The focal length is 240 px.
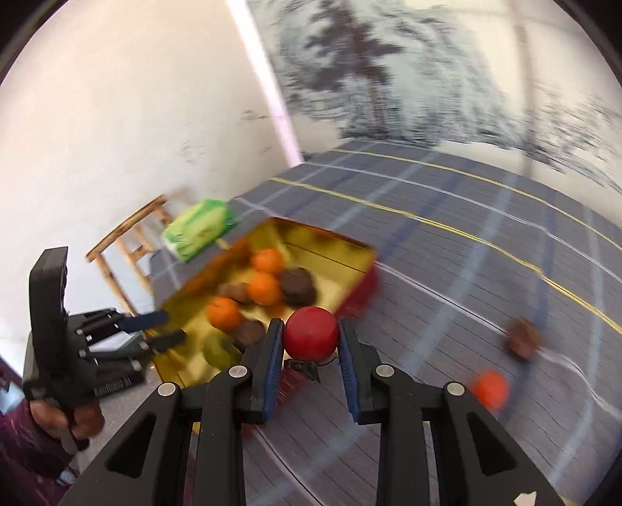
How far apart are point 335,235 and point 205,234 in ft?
0.866

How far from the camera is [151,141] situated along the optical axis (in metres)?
0.739

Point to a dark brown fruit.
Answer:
(522, 338)

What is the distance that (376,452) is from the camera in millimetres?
136

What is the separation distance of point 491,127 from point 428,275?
0.543 m

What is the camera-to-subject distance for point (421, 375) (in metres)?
0.174

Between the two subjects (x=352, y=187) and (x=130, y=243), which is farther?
(x=130, y=243)

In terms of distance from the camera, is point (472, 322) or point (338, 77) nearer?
point (472, 322)

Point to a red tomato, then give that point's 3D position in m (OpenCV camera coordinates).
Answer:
(310, 333), at (0.000, 0.031, 0.104)

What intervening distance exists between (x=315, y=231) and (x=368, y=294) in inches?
3.98

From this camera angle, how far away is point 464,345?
0.584ft

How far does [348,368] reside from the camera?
0.273ft

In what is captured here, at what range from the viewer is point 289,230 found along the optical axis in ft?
1.068

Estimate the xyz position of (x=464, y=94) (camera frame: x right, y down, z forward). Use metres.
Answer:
(0.415, -0.454, 0.413)

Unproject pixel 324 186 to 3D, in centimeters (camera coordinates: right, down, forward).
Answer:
(3.2, -16.3, 48.3)

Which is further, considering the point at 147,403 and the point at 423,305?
the point at 423,305

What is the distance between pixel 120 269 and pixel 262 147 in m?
0.896

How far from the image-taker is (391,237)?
12.35 inches

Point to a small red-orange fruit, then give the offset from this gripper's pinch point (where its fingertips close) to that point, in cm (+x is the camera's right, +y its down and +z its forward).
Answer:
[490, 389], offset (13.4, 5.6, -0.8)

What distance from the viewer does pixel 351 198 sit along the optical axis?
416 mm
